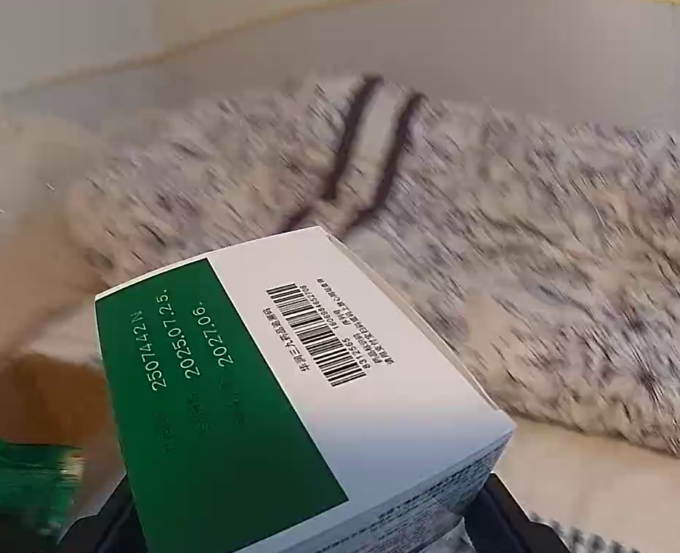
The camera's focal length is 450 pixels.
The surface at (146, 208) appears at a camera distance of 828mm.
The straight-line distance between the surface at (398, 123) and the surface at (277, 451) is 853mm.
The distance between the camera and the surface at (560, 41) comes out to 900mm.
